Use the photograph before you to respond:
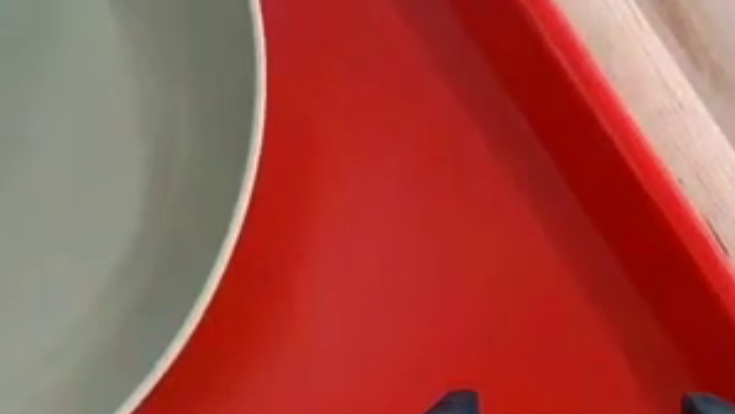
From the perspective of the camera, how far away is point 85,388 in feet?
0.79

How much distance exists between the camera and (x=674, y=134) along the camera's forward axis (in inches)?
9.46

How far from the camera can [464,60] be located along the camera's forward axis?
252 mm

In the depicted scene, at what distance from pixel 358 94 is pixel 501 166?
0.161ft

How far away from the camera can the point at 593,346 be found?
0.23 m

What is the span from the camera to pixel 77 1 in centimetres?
26.6

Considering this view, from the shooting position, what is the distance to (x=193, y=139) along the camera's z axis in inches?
9.82

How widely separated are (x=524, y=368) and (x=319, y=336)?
62mm

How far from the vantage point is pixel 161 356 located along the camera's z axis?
0.718 ft

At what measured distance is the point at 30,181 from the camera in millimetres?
257

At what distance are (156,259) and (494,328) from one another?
3.94 inches

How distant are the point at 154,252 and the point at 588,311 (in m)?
0.13

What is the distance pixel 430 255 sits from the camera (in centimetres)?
24.3

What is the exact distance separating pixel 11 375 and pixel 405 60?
0.15 metres

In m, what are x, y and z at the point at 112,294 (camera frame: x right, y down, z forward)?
(-0.072, 0.026, 0.248)

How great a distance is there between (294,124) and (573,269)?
3.76 inches

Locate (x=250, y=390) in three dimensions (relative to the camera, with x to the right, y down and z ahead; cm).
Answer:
(-3.3, 5.5, 24.4)

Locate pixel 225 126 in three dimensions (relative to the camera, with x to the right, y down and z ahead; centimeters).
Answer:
(-3.8, -2.2, 24.0)
